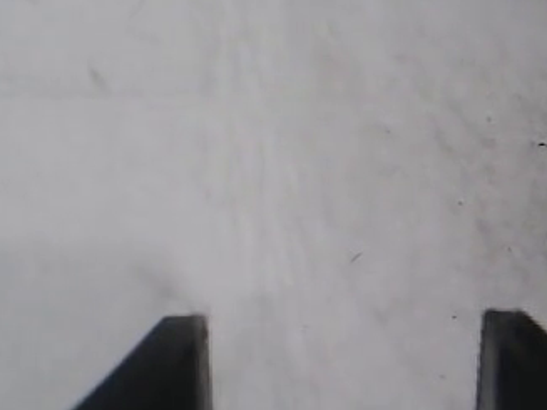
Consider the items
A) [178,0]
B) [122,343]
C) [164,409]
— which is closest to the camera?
[164,409]

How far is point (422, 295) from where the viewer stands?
32.3 centimetres

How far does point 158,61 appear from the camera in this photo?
34.0cm

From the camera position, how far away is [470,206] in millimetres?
353

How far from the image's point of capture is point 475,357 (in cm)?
31.7

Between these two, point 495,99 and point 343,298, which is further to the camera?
point 495,99

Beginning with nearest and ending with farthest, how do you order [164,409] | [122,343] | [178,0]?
[164,409] < [122,343] < [178,0]

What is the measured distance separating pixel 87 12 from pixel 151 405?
273 mm

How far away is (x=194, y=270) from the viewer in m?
0.298

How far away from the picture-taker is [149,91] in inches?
13.02

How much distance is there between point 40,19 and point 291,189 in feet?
0.394

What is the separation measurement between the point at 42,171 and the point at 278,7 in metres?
0.138

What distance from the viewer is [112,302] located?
0.933ft

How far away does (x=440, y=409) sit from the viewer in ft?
0.989

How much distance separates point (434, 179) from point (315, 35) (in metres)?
0.086

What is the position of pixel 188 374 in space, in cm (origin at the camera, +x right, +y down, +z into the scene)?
(-1.1, 2.2, 11.0)

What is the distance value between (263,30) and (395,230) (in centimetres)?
10.8

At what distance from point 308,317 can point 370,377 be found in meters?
0.031

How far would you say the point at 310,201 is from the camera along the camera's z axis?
328mm

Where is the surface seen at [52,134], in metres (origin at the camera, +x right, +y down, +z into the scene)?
(-0.080, -0.026, 0.308)

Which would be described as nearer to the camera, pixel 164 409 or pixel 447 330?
pixel 164 409

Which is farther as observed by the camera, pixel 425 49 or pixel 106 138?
pixel 425 49

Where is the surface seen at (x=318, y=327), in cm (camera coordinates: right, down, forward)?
(1.7, 4.4, 30.2)
